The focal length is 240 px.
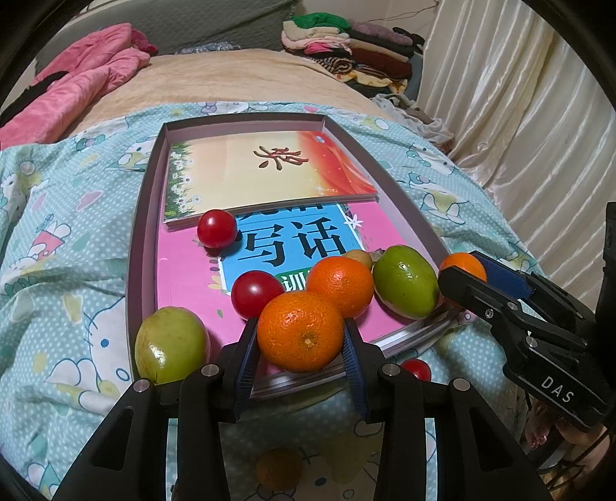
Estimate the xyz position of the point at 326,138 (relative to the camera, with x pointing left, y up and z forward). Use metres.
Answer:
(-0.031, 0.168, 0.287)

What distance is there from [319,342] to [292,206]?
0.452 feet

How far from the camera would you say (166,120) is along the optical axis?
10.81 inches

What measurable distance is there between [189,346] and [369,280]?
0.342ft

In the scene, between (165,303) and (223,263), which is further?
(223,263)

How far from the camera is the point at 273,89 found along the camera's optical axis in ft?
1.483

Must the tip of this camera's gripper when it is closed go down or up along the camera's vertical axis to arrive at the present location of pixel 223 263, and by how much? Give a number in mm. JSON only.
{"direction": "up", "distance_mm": 35}

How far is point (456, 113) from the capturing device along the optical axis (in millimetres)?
1084

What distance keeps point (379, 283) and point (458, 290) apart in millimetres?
53

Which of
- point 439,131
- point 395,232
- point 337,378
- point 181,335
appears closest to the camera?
point 181,335

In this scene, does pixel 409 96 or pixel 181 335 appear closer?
pixel 181 335

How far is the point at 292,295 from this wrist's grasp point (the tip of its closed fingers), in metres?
0.031

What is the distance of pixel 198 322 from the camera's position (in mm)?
107

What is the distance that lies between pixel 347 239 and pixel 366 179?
91 mm

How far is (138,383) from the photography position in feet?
0.204

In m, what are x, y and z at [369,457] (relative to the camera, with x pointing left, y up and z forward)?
(-0.042, -0.122, 0.108)

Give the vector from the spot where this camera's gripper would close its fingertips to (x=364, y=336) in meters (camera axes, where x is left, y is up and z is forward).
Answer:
(-0.040, -0.013, 0.017)

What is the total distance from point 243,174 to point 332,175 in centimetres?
9.0

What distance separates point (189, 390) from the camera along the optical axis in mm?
63

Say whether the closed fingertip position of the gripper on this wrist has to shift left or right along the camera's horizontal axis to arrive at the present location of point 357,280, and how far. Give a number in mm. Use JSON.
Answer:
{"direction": "right", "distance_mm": 31}

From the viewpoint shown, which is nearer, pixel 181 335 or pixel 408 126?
pixel 181 335

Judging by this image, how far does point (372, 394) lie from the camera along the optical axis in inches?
2.72

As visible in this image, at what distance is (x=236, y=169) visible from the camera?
21.1 centimetres

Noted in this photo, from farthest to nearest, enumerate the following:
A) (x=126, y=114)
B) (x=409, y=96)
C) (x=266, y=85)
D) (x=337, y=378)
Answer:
(x=409, y=96), (x=266, y=85), (x=126, y=114), (x=337, y=378)

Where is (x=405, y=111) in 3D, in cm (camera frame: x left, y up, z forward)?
(-60.8, 90.3, 110.4)

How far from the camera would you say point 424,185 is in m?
0.268

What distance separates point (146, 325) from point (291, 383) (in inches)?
2.93
